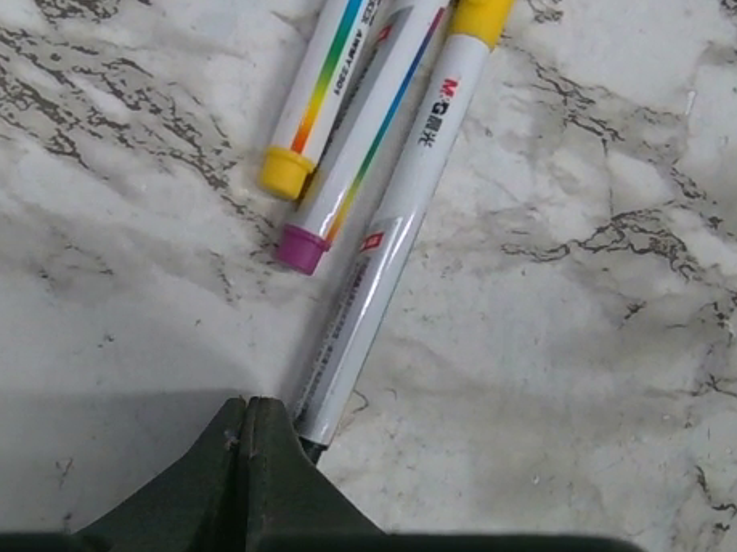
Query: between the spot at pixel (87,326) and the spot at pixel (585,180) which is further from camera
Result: The spot at pixel (585,180), I'd say.
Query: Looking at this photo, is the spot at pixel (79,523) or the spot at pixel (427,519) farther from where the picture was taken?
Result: It would be the spot at pixel (427,519).
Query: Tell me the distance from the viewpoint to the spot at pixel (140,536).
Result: It's about 71 millimetres away.
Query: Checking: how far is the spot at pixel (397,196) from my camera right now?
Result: About 151 millimetres.
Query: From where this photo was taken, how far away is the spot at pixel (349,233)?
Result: It's 156 millimetres away.
